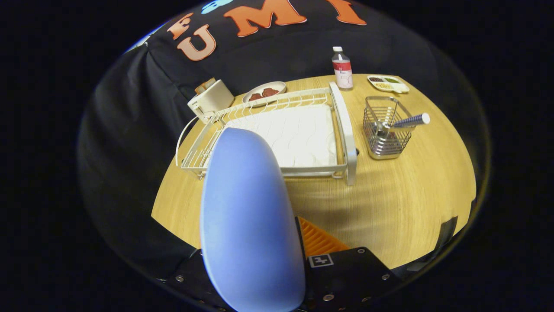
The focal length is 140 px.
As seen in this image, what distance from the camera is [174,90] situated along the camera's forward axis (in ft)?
2.127

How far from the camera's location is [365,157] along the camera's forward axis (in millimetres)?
237

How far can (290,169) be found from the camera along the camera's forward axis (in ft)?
0.688

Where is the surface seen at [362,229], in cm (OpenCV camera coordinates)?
(12.5, 12.0, 16.8)

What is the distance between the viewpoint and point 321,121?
0.321 m

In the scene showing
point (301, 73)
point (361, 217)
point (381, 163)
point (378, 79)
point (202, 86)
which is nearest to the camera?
point (361, 217)

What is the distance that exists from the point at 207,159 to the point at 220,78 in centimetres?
62.1

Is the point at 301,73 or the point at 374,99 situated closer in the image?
the point at 374,99

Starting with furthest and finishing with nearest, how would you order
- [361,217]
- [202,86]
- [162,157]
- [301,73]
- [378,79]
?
1. [162,157]
2. [301,73]
3. [202,86]
4. [378,79]
5. [361,217]

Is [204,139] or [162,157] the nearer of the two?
[204,139]

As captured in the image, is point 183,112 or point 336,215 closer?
point 336,215

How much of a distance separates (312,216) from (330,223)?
0.035 m

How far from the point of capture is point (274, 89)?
509 millimetres

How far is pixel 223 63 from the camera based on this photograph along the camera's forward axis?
535 mm

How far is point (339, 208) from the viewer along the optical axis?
20.5cm

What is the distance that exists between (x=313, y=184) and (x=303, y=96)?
35.5 centimetres

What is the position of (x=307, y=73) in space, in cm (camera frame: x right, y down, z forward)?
(13.1, -49.4, 55.8)

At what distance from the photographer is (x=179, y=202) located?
0.335 metres

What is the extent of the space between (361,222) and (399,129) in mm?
171

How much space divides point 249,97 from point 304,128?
0.379 metres

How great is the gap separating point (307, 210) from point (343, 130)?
0.154m

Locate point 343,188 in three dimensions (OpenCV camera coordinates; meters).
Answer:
(0.105, 0.052, 0.222)

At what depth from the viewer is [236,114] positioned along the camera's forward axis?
516 mm
